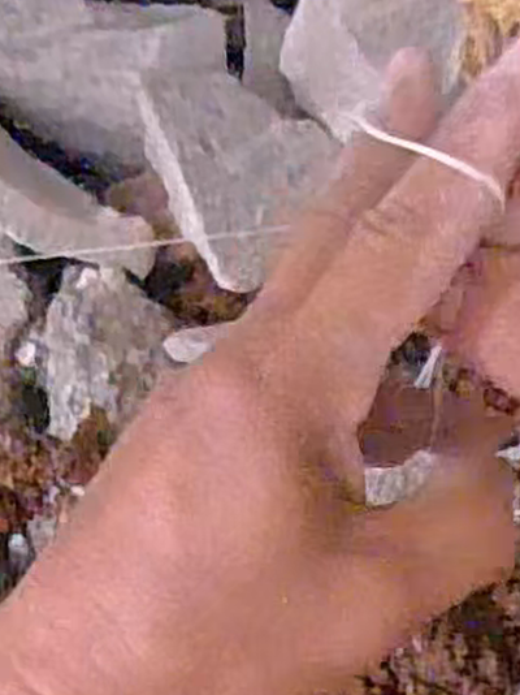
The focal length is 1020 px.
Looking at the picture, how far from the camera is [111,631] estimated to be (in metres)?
0.179

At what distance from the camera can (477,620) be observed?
39.1 centimetres

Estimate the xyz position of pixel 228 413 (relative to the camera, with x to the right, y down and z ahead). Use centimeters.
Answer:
(-0.6, 1.2, 18.6)

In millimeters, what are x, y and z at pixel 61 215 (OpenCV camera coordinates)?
(-82, -52, 447)

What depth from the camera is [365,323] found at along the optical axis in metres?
0.187

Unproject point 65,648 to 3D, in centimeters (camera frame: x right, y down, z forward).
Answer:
(-3.5, 5.4, 17.9)

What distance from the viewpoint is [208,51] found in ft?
1.553

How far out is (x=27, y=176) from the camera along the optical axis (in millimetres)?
451

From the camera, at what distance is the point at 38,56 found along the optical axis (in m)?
0.458

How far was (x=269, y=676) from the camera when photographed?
0.593 ft

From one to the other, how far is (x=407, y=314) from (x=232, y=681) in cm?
7.4

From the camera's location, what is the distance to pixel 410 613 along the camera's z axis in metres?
0.187

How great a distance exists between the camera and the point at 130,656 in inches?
6.93
